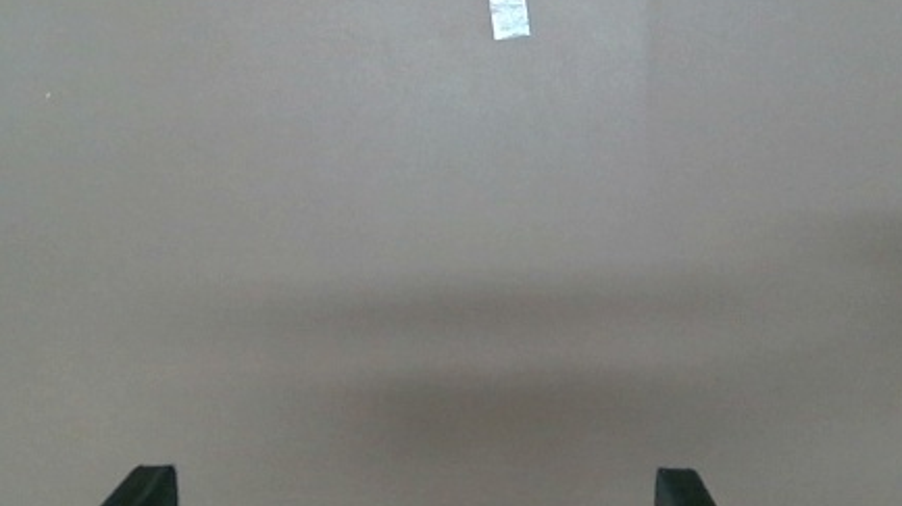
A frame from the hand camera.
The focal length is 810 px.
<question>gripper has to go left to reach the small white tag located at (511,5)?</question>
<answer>No</answer>
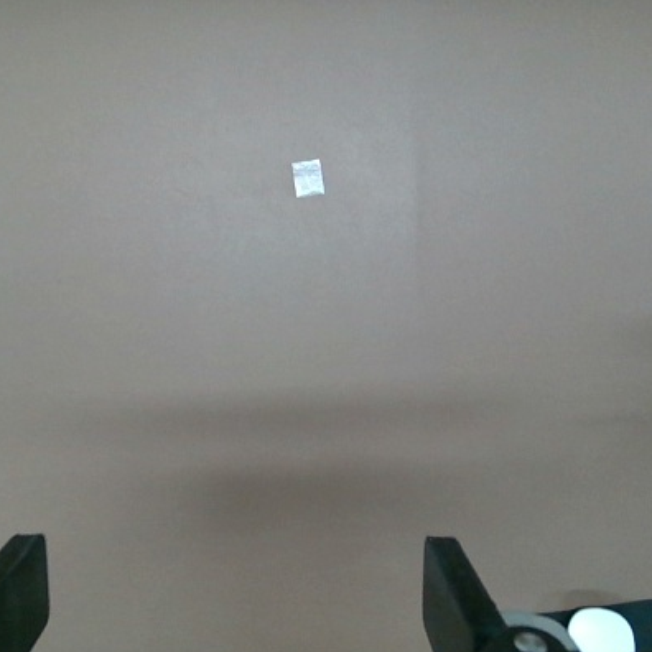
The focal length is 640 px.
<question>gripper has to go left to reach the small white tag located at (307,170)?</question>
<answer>No</answer>
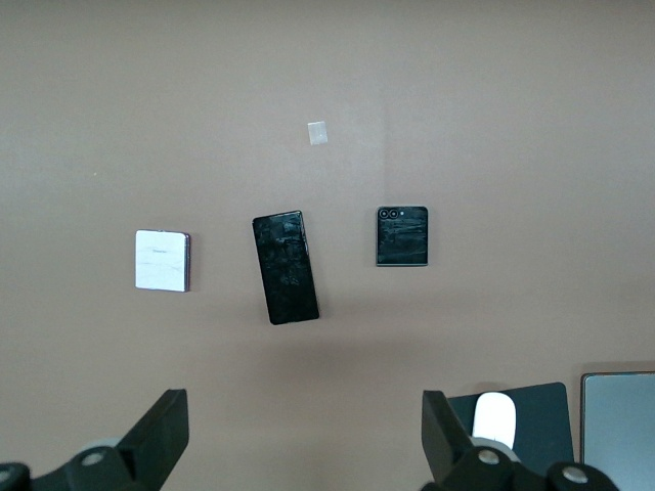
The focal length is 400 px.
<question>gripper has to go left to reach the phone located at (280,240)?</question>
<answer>Yes</answer>
